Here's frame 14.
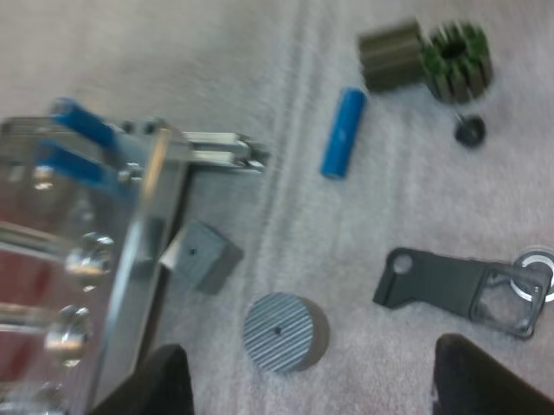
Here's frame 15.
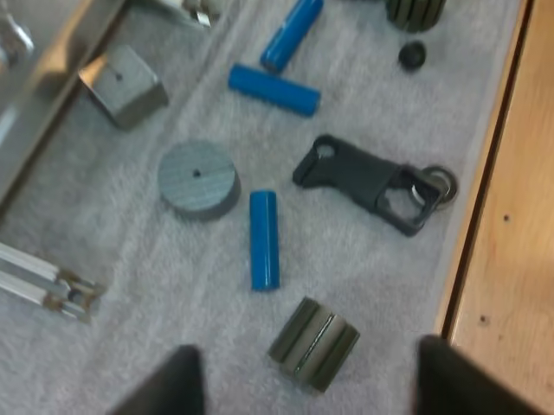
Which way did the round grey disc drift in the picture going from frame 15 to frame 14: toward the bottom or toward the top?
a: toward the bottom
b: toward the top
a
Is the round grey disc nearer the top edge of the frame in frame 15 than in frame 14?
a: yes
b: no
a
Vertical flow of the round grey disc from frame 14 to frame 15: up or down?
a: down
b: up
b
